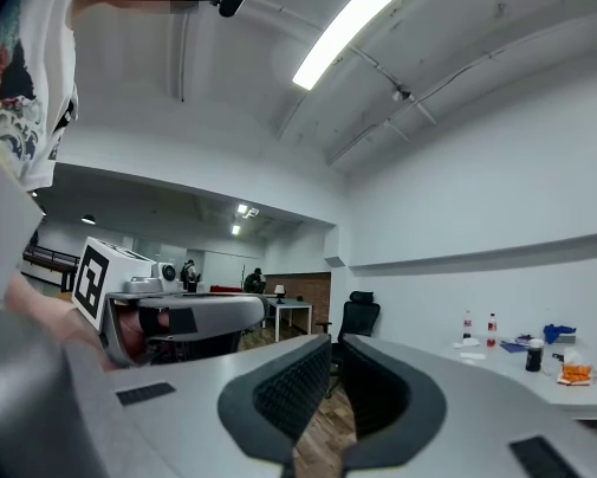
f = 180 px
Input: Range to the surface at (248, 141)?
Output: About 2.45 meters
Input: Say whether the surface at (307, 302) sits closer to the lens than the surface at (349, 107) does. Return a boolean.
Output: False
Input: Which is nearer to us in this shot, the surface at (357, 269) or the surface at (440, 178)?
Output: The surface at (440, 178)
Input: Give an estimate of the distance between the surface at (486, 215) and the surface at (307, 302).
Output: About 3.68 meters
